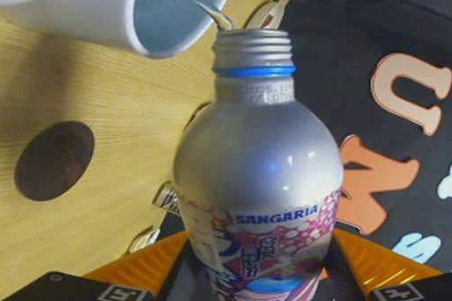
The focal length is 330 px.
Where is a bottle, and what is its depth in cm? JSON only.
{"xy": [259, 169], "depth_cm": 8.7}
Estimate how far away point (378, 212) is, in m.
0.909
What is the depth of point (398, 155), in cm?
94.2
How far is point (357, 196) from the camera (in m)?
0.909
